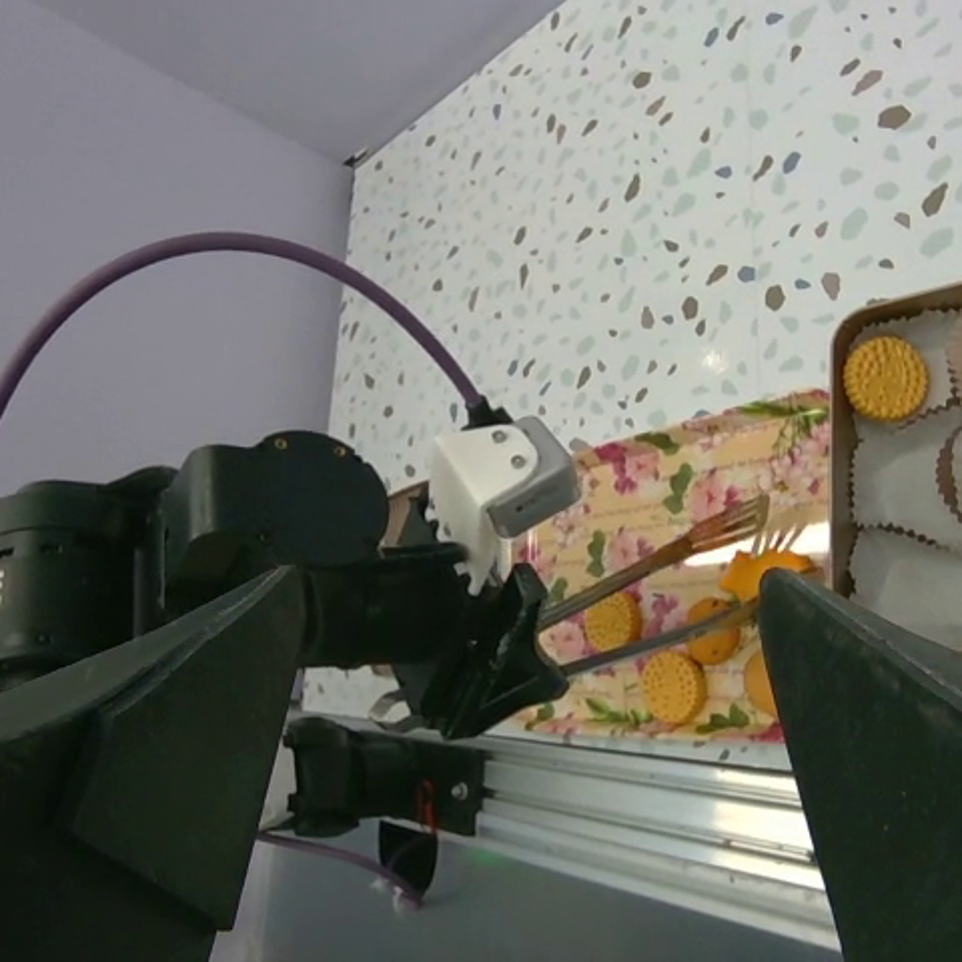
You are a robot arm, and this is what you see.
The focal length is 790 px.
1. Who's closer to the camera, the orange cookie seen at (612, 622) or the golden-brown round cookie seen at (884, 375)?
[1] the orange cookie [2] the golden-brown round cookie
2
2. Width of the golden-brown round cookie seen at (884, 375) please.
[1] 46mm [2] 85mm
1
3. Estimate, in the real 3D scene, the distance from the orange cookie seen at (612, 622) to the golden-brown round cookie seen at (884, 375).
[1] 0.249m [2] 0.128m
1
